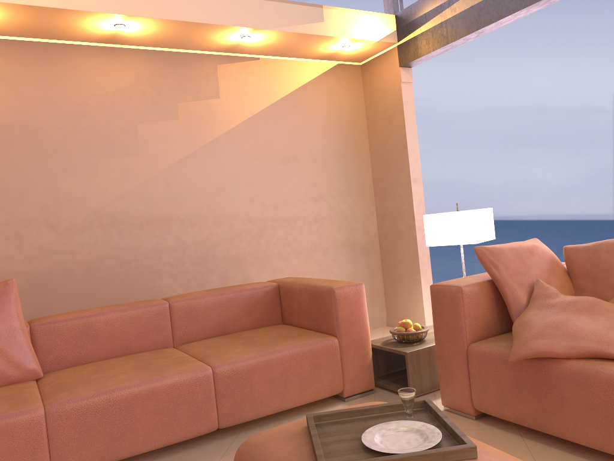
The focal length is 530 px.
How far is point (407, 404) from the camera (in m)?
1.76
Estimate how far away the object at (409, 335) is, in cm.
322.2
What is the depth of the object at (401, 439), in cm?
160.3
